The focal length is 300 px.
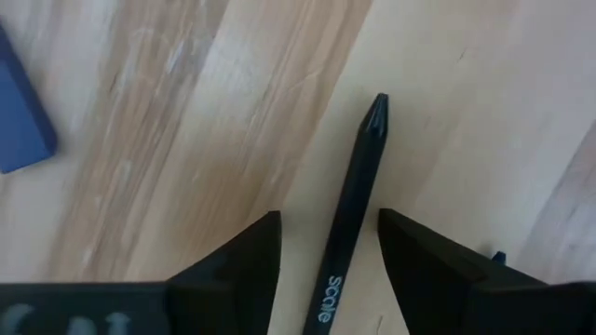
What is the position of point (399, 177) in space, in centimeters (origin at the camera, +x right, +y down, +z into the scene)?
(3.6, 0.2, 11.0)

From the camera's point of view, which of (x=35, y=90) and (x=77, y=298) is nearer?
(x=77, y=298)

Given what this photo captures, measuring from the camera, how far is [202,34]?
0.101 metres

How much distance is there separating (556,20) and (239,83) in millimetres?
109

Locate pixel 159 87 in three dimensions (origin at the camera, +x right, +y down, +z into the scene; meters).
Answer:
(-0.049, -0.029, 0.104)

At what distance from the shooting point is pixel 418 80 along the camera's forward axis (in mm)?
104

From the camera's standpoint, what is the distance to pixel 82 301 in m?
0.036

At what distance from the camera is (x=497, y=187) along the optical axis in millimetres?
110

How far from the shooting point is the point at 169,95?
0.343 feet

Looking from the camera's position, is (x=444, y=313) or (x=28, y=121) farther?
(x=28, y=121)

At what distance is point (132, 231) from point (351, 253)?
0.267ft

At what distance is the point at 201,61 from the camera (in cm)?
10.3

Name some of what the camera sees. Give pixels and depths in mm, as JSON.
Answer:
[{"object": "black pen", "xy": [349, 209], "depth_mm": 104}, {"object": "blue crayon", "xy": [19, 117], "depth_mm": 102}]

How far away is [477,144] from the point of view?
108 millimetres

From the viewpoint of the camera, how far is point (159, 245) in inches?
4.46

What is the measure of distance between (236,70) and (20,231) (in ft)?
0.331

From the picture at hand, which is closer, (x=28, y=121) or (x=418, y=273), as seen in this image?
(x=418, y=273)

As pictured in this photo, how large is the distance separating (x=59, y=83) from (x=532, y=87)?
165 millimetres
